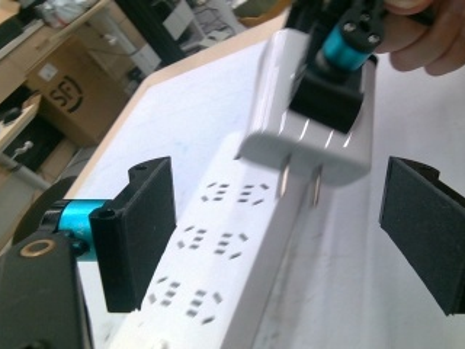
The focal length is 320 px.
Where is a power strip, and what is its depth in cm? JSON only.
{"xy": [217, 272], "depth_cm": 20.6}
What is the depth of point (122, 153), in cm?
47.3
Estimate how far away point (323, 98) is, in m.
0.11
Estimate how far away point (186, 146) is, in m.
0.39
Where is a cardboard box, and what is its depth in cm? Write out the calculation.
Position in the image: (83, 98)
Edges: (48, 120), (103, 73)
Span in the image = √((103 - 48)² + (120 - 73)²) = 72 px
Real span ≈ 53.5 cm
Depth = focal length · real span / span in the image = 320 · 53.5 / 72 = 237.8 cm
